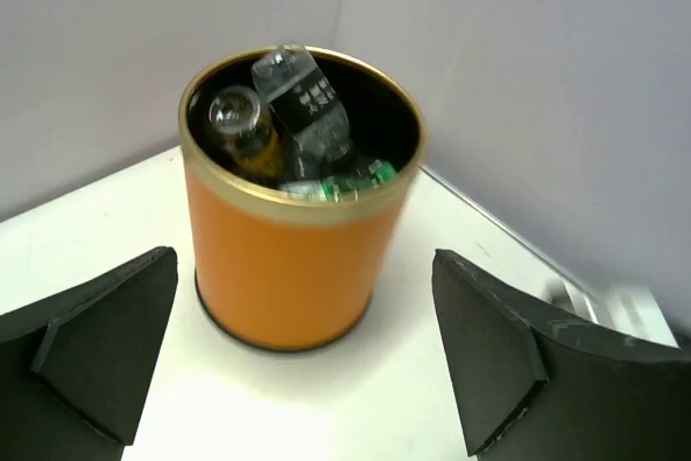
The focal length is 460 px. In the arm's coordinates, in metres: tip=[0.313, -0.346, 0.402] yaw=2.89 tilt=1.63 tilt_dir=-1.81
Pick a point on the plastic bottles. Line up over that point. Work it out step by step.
Plastic bottles: at (305, 116)
Where the gripper would land: below the picture
Gap right in the picture ≈ 0.010 m
Gap up in the picture ≈ 0.257 m
Picture right, in the arm's axes = (cos(yaw), sin(yaw)) = (cos(2.89), sin(2.89)) = (-0.969, 0.249)
Picture up, in the arm's axes = (-sin(yaw), cos(yaw)) = (-0.249, -0.969)
Move = gap right × picture right + gap up × picture up = 0.010 × (-0.969, 0.249) + 0.257 × (-0.249, -0.969) = (-0.074, -0.247) m
New position = tip + move = (0.313, -0.346) + (-0.074, -0.247) = (0.239, -0.593) m
Length of the move = √((-0.074)² + (-0.247)²) = 0.258 m
Lined up to begin with (within 0.02 m)? 0.258 ≥ 0.02, so no
